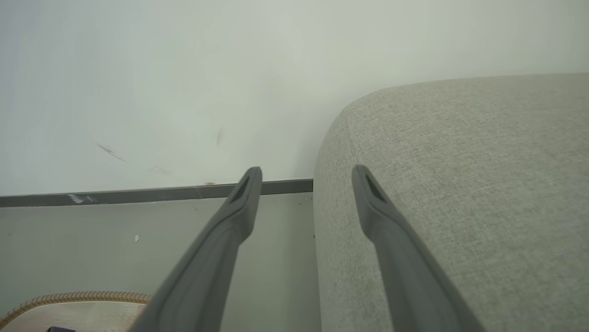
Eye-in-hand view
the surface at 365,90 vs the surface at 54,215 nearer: surface at 365,90
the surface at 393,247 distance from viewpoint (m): 0.066
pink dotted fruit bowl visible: NO
